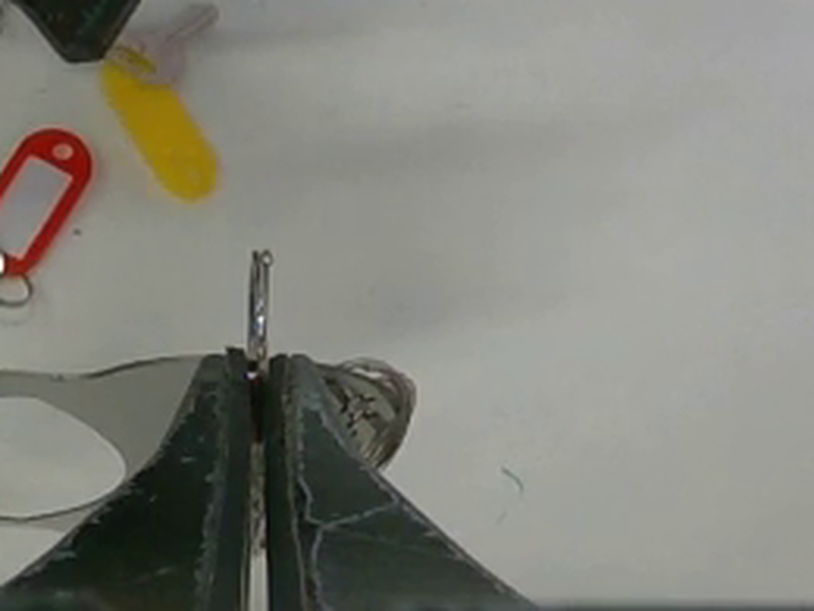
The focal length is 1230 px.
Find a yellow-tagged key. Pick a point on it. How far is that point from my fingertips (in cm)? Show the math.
Where the fingertips would meet: at (263, 377), depth ≈ 14.9 cm
Yellow-tagged key: at (148, 111), depth ≈ 36.4 cm
Forward = object depth - fingertip depth = 36.4 - 14.9 = 21.5 cm
Right of the fingertips ≈ -3.7 cm
Down from the fingertips ≈ -5.5 cm
Distance = sqrt(forward^2 + right^2 + down^2) = sqrt(21.5^2 + (-3.7)^2 + (-5.5)^2) = 22.5 cm
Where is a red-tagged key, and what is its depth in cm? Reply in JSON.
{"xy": [23, 211], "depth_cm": 33.8}
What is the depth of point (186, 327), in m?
0.342
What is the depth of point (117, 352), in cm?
33.3
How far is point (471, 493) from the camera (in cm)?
35.0
